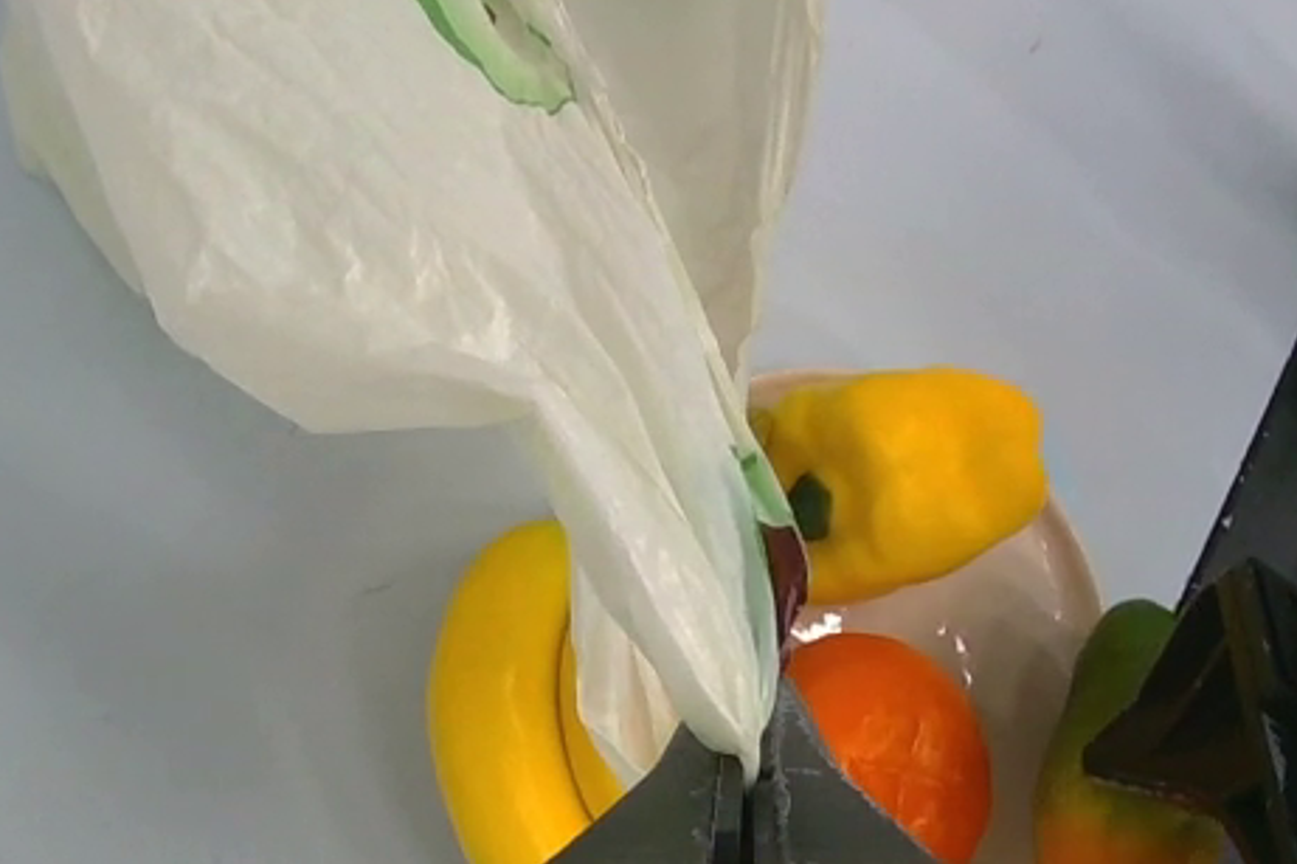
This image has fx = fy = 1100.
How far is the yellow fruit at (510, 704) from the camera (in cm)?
29.7
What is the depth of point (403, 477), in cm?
34.4
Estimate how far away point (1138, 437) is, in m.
0.44
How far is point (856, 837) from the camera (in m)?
0.09
